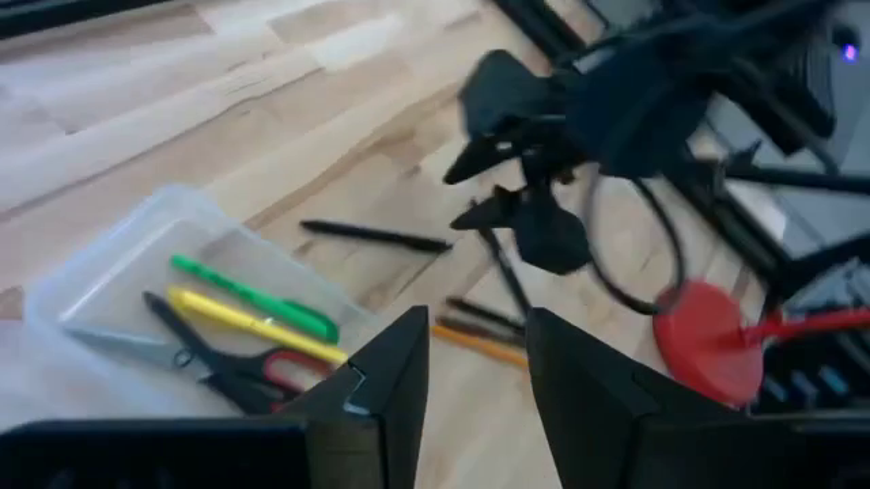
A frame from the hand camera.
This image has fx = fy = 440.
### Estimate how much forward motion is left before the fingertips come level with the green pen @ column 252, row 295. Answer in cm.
Roughly 20.8 cm.

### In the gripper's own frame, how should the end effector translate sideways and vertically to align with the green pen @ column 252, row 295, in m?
The in-plane displacement from the gripper axis to the green pen @ column 252, row 295 amounts to 0.155 m left and 0.094 m down.

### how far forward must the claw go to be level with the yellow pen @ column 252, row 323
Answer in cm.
19.3 cm or so.

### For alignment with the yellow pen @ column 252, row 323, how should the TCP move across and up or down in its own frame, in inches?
It's 5.9 in left and 4.3 in down in the gripper's frame.

